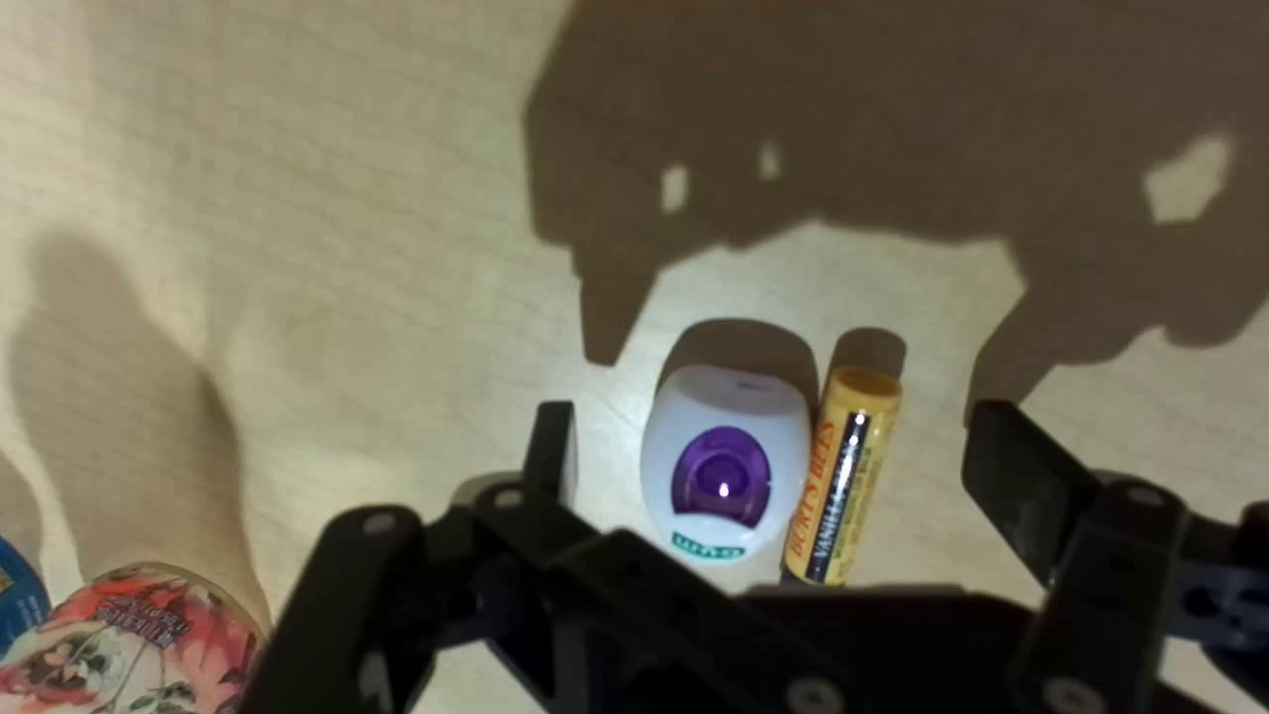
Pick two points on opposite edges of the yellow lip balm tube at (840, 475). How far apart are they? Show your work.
True size ≈ 1.5 cm
Endpoints: (809, 467), (875, 484)
Size in the image = √((875 − 809)² + (484 − 467)²) = 68 px
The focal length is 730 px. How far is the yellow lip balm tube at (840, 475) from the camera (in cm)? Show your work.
Depth = focal length × true size / size in the image = 730 × 1.5 / 68 = 16.1 cm
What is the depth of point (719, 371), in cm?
16.8
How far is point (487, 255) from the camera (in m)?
0.171
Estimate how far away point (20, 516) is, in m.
0.239
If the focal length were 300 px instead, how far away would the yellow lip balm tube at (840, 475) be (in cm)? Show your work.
Depth = focal length × true size / size in the image = 300 × 1.5 / 68 = 6.6 cm
